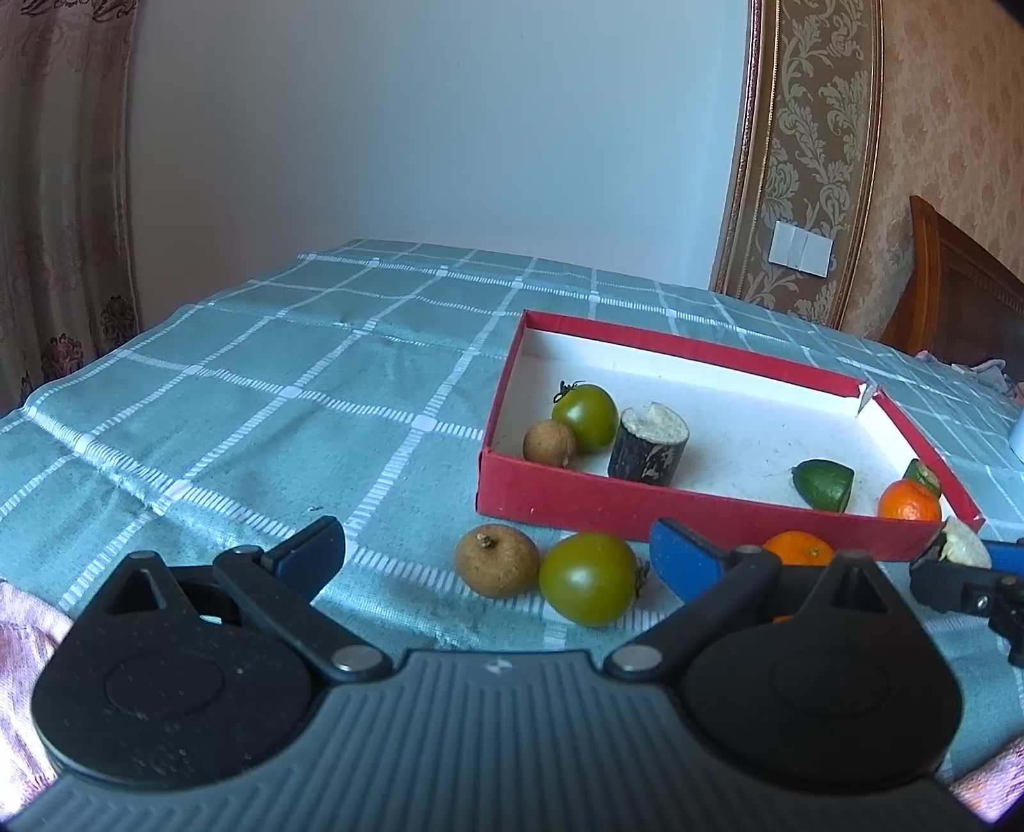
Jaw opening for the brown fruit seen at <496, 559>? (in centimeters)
3.0 centimeters.

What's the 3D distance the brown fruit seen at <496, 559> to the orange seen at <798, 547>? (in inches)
4.6 inches.

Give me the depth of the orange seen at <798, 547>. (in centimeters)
15.3 centimeters.

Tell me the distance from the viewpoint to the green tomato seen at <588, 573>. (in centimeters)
14.7 centimeters.

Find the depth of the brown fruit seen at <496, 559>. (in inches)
6.1 inches.

